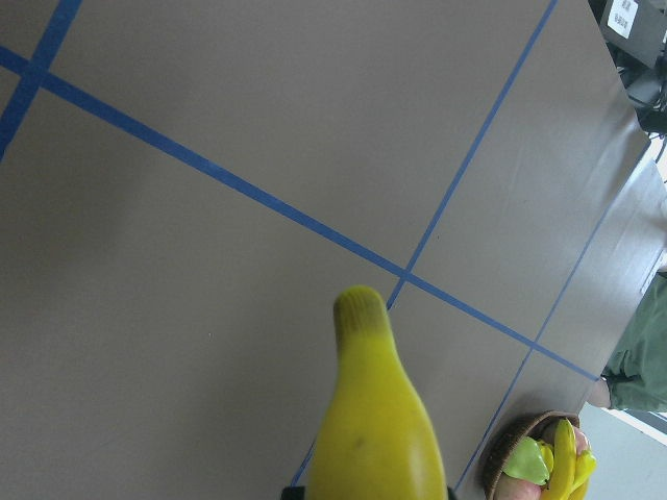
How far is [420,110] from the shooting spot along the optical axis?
476 millimetres

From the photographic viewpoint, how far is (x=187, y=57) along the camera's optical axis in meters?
0.329

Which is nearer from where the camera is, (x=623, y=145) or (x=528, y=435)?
(x=623, y=145)

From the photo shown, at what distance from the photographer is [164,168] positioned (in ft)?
1.129

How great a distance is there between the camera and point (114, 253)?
34.3cm

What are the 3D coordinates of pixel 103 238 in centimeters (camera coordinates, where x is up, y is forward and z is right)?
(1.0, 33.5, -15.9)

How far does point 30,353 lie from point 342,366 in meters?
0.273

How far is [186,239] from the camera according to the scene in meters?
0.372

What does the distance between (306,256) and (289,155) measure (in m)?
0.098

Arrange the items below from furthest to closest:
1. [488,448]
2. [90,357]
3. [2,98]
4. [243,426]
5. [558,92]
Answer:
[488,448] > [558,92] > [243,426] > [90,357] > [2,98]

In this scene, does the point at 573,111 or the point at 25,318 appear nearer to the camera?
the point at 25,318

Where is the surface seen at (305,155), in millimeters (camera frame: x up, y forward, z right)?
(82, 413, -24)

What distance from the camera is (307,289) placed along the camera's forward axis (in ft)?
1.530

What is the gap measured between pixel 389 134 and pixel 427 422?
36.0 cm

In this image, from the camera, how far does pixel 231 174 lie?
0.377 m

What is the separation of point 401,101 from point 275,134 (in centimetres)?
14.0

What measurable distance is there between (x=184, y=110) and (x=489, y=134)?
0.358 meters

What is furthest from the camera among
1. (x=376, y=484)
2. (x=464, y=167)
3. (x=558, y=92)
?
(x=558, y=92)

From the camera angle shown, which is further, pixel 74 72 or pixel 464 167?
pixel 464 167

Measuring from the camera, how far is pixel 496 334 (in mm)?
728

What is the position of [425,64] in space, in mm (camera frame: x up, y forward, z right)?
(179, 461, 88)

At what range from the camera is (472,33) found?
484 millimetres

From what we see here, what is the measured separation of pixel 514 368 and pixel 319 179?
0.551 m
